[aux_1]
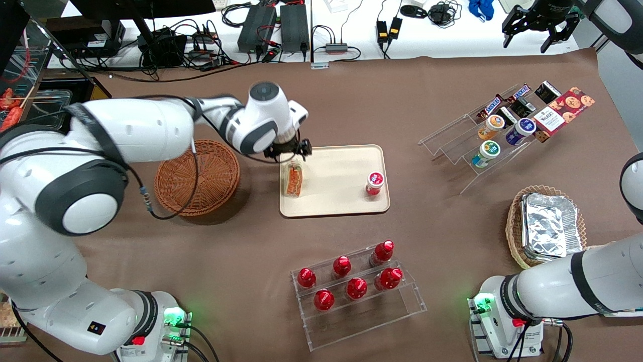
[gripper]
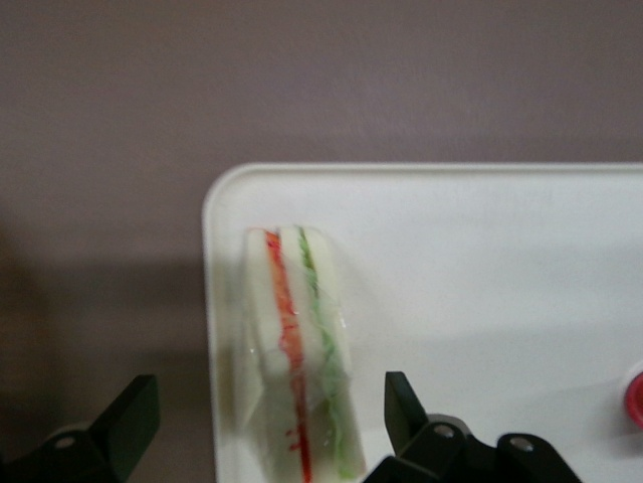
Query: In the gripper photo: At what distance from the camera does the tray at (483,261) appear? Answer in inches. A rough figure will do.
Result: 10 inches
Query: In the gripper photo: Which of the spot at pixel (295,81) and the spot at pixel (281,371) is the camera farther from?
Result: the spot at pixel (295,81)
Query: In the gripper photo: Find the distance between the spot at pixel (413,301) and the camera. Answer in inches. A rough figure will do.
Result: 10 inches
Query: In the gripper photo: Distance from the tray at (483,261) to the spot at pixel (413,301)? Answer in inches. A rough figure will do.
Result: 2 inches
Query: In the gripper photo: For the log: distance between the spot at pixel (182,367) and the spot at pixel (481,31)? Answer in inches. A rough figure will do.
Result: 12 inches
